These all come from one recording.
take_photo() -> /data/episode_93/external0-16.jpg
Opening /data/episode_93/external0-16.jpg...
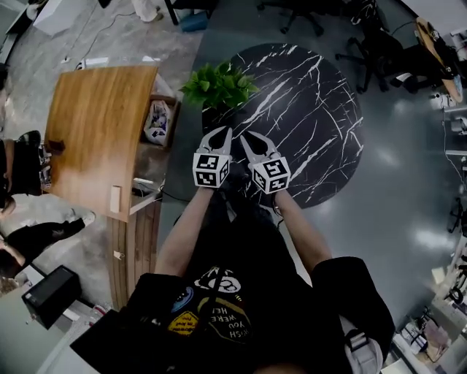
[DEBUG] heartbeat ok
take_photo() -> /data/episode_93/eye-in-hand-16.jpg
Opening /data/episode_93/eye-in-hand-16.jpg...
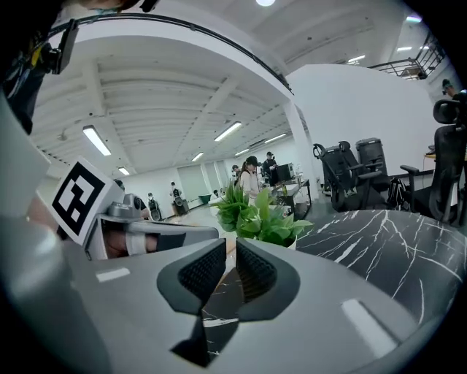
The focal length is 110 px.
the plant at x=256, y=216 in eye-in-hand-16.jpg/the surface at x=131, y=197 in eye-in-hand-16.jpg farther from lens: the plant at x=256, y=216 in eye-in-hand-16.jpg
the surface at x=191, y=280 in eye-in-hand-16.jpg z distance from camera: 6.9 cm
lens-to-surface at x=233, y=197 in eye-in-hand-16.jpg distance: 28.6 cm
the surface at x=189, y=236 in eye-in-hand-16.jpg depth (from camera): 13.2 cm
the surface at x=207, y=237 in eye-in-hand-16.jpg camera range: 14.6 cm
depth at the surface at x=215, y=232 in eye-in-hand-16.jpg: 15.3 cm
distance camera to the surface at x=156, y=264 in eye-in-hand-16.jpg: 6.8 cm
